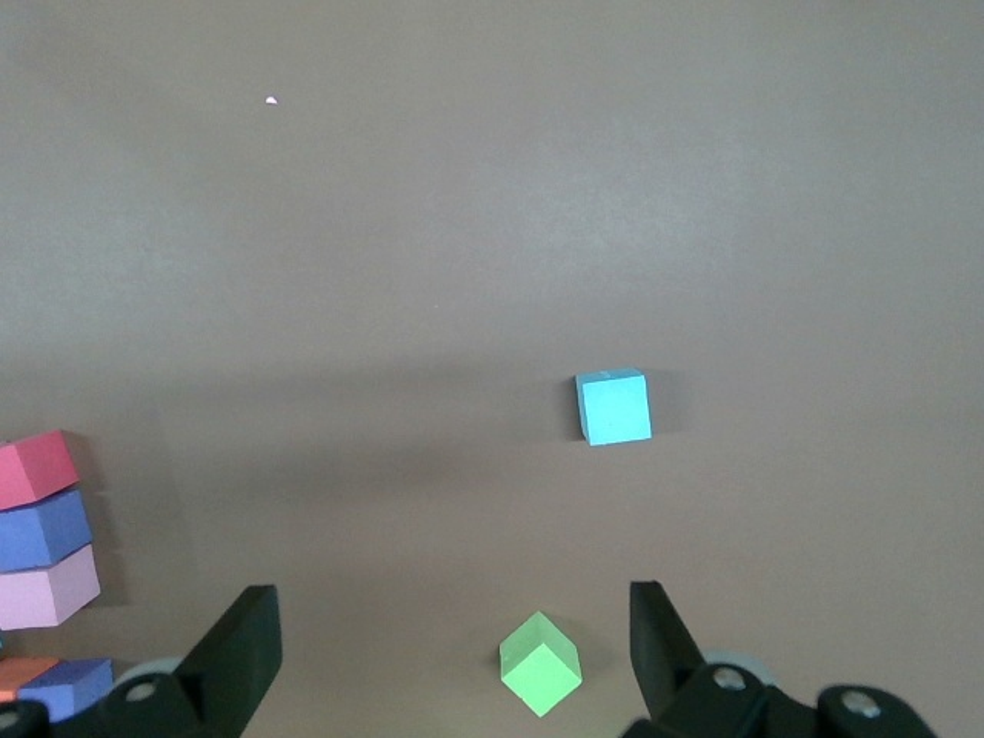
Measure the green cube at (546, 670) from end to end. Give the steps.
Real size ≈ 8.2 cm
Edges: (510, 634), (568, 692)
Apparent size = √((568 - 510)² + (692 - 634)²) = 82 px
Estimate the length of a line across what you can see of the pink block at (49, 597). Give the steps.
Real size ≈ 6.1 cm
Edges: (40, 569), (58, 625)
Apparent size = √((58 - 40)² + (625 - 569)²) = 59 px
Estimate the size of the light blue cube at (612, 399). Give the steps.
Real size ≈ 6.7 cm
Edges: (609, 371), (618, 441)
Apparent size = √((618 - 609)² + (441 - 371)²) = 71 px
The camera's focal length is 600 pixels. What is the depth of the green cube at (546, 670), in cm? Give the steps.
Distance = focal length · real size / apparent size = 600 · 8.2 / 82 = 60.0 cm
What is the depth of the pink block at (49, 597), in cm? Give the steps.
Distance = focal length · real size / apparent size = 600 · 6.1 / 59 = 62.0 cm
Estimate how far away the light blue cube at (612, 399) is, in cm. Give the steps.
Distance = focal length · real size / apparent size = 600 · 6.7 / 71 = 56.6 cm
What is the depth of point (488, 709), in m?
0.669
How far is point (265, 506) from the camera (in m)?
0.641
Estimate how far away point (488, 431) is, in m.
0.621
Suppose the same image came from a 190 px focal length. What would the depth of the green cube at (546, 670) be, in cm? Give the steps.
Distance = focal length · real size / apparent size = 190 · 8.2 / 82 = 19.0 cm
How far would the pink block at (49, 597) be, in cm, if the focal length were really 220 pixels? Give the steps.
Distance = focal length · real size / apparent size = 220 · 6.1 / 59 = 22.7 cm
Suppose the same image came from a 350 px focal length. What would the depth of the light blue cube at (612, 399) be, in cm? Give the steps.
Distance = focal length · real size / apparent size = 350 · 6.7 / 71 = 33.0 cm
